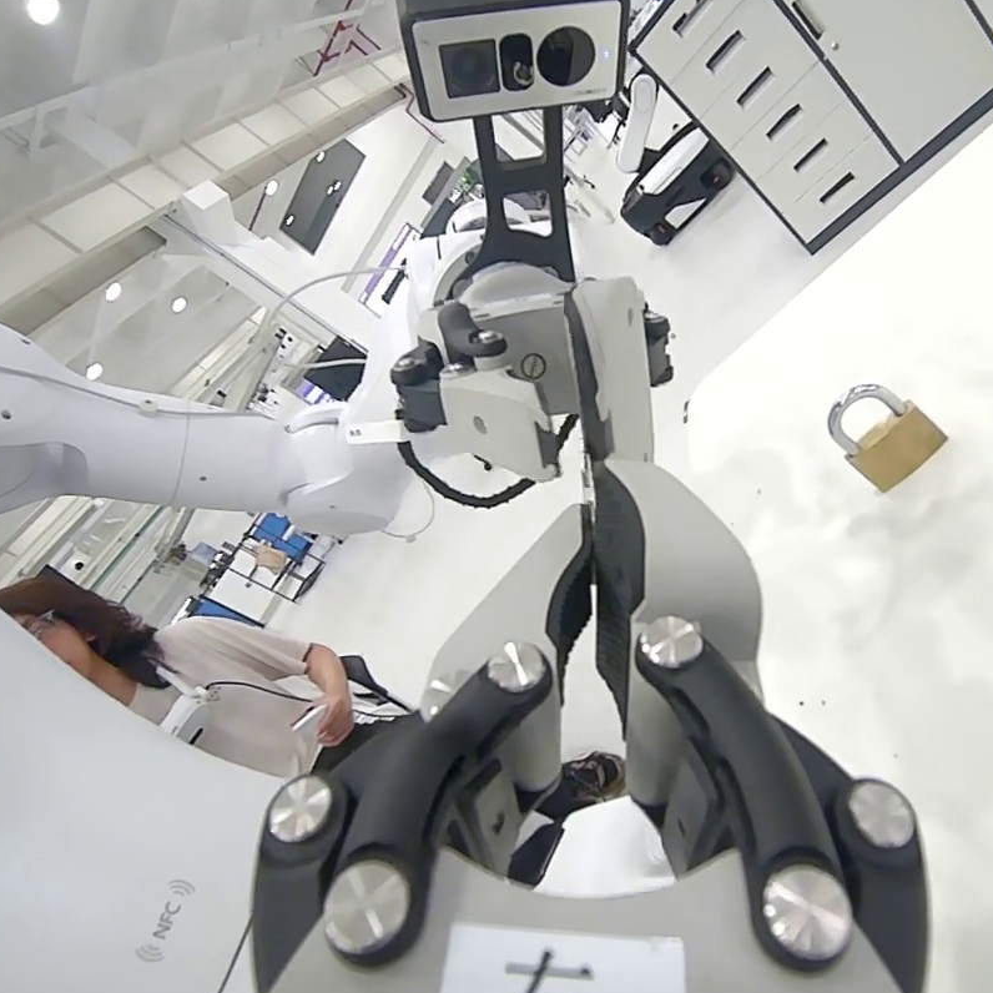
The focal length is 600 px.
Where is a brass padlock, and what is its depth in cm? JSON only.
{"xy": [905, 438], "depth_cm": 31.4}
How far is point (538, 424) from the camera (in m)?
0.14
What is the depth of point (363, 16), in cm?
524.3
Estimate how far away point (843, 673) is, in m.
0.29
